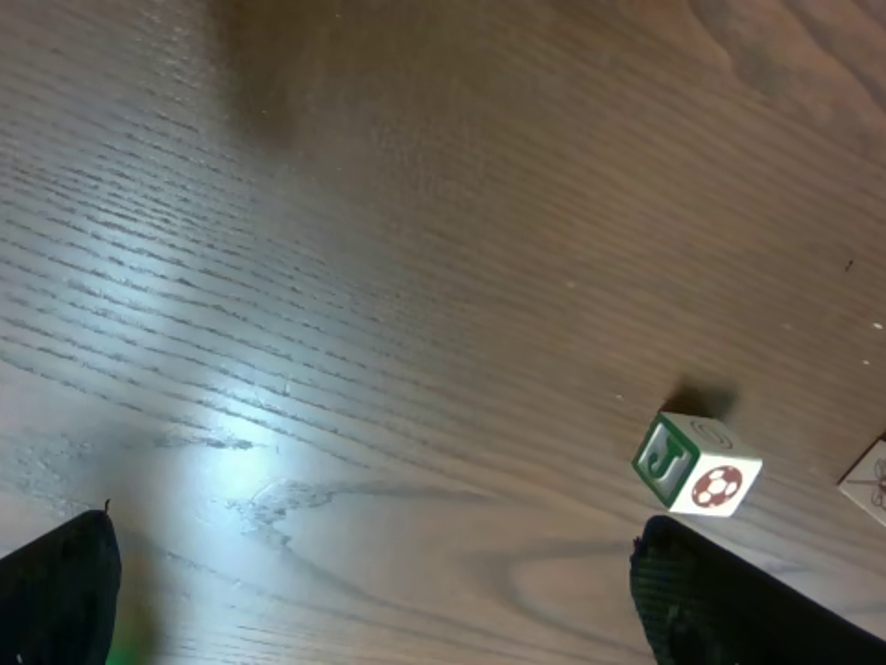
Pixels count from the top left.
Q: How much more must the gripper move forward for its fingers to be level with the soccer-ball block seen at (694, 464)? A rough figure will do. Answer in a sentence.
A: The along-axis distance from the fingertips to the soccer-ball block seen at (694, 464) works out to 111 millimeters.
Q: Figure out whether the soccer-ball block seen at (694, 464) lies left or right of the hand. Answer in a sentence.
A: The soccer-ball block seen at (694, 464) is positioned to the gripper's right.
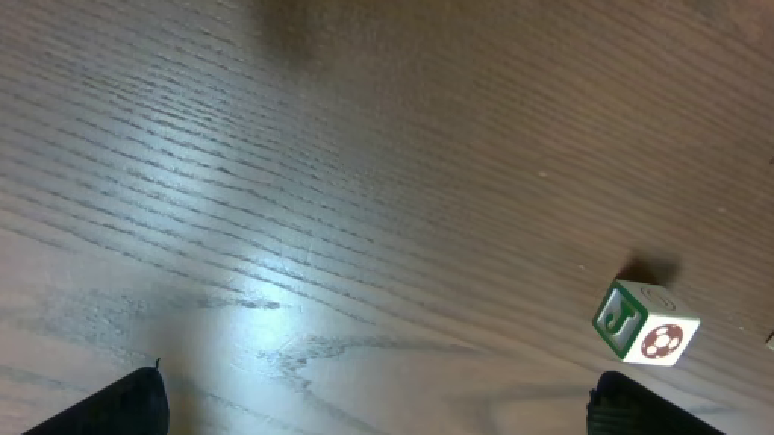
Q: How much more must the gripper move forward for its fingers to be level with the soccer-ball block seen at (646, 325)? A rough figure will do. Answer in a sentence.
A: The along-axis distance from the fingertips to the soccer-ball block seen at (646, 325) works out to 111 millimeters.
Q: Figure out whether the soccer-ball block seen at (646, 325) lies left or right of the hand. Answer in a sentence.
A: The soccer-ball block seen at (646, 325) is positioned to the gripper's right.
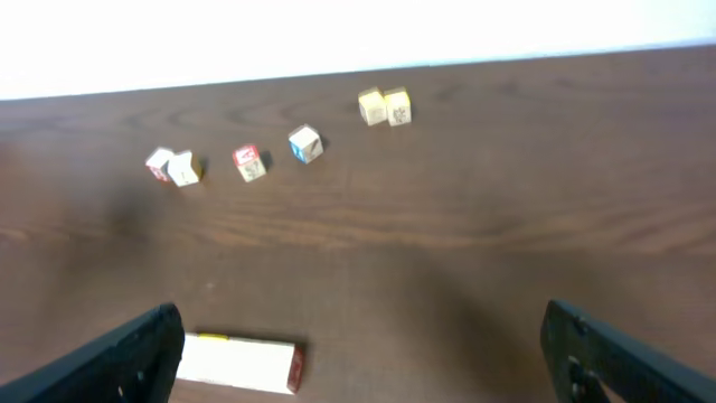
Q: How much more must the gripper move forward for its fingers to be level with the soccer-ball block seen at (247, 158)? A rough figure will do. Answer in a sentence.
A: The along-axis distance from the fingertips to the soccer-ball block seen at (247, 158) works out to 361 millimeters.
Q: Figure out whether the soccer-ball block seen at (247, 158) lies left or right of the hand. Answer in a sentence.
A: The soccer-ball block seen at (247, 158) is positioned to the gripper's left.
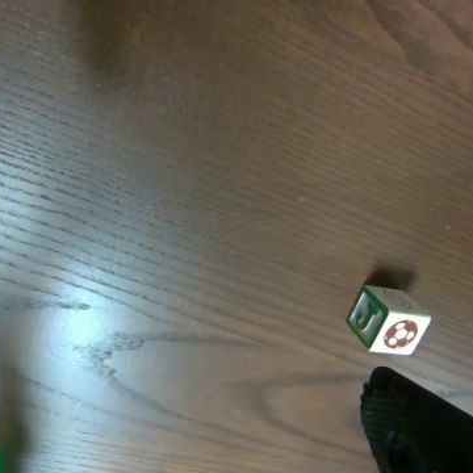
Q: How much more must the gripper move forward for its fingers to be level with the soccer-ball block seen at (389, 321)? A rough figure will do. Answer in a sentence.
A: The along-axis distance from the fingertips to the soccer-ball block seen at (389, 321) works out to 126 millimeters.
Q: Figure out whether the soccer-ball block seen at (389, 321) lies left or right of the hand. Answer in a sentence.
A: The soccer-ball block seen at (389, 321) is positioned to the gripper's right.
